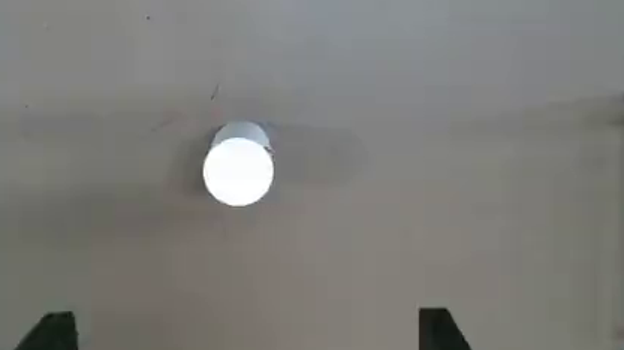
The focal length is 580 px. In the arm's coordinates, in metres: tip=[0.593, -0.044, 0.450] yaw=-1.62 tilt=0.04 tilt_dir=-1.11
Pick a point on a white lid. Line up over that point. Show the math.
White lid: pixel (238, 166)
Where the gripper would land: (261, 123)
Offset right in the image ~ -0.019 m
Offset up in the image ~ -0.022 m
Image right, in the arm's axes = (cos(yaw), sin(yaw)) = (cos(-1.62), sin(-1.62)) = (-0.049, -0.999)
Image up, in the arm's axes = (-sin(yaw), cos(yaw)) = (0.999, -0.049)
Move = offset right * image right + offset up * image up = -0.019 * (-0.049, -0.999) + (-0.022) * (0.999, -0.049) = (-0.021, 0.020) m
Target = tip + move = (0.593, -0.044) + (-0.021, 0.020) = (0.572, -0.024) m
Length of the move = sqrt((-0.021)**2 + 0.020**2) = 0.029 m
Lined up before moving (within 0.02 m)? 0.029 >= 0.02, so no
